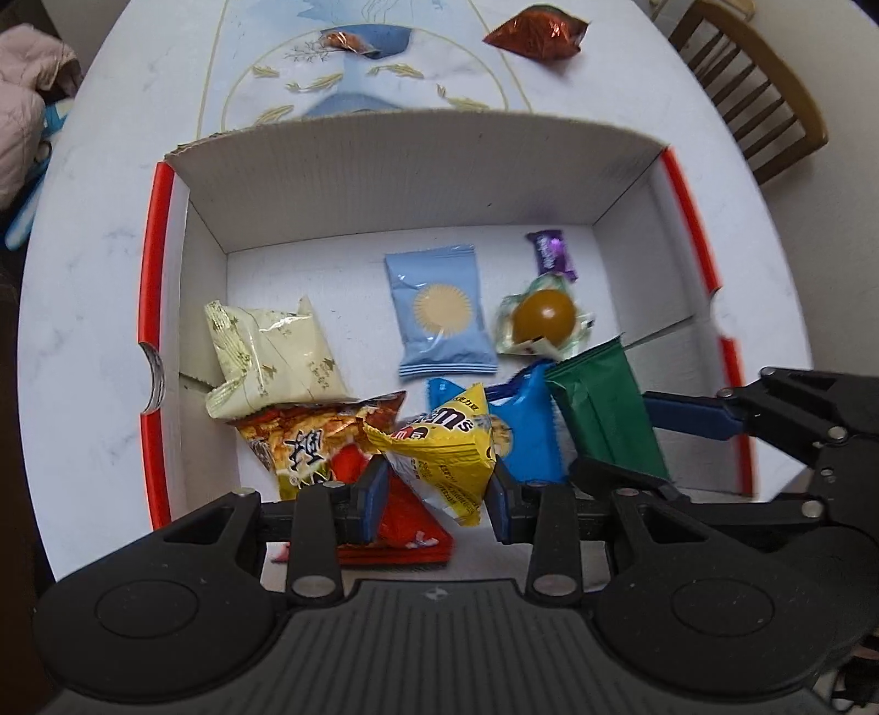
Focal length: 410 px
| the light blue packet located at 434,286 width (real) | 52 mm. |
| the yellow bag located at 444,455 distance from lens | 133 mm. |
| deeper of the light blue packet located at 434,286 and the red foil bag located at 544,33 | The red foil bag. |
